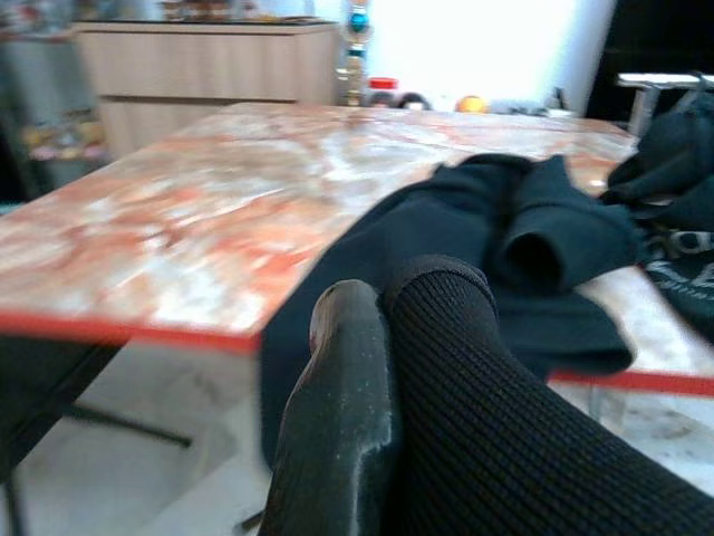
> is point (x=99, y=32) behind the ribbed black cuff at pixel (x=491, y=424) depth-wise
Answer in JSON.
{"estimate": true}
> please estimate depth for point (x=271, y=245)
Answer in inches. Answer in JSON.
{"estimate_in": 16.0}
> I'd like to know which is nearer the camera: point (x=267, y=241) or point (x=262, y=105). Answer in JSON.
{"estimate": "point (x=267, y=241)"}
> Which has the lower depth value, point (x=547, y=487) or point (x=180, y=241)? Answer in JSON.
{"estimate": "point (x=547, y=487)"}
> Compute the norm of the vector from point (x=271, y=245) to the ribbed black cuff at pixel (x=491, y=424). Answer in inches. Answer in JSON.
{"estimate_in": 14.3}
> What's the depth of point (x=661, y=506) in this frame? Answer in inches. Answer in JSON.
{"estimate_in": 2.2}
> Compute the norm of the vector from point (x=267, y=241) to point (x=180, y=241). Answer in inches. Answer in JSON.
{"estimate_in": 3.1}
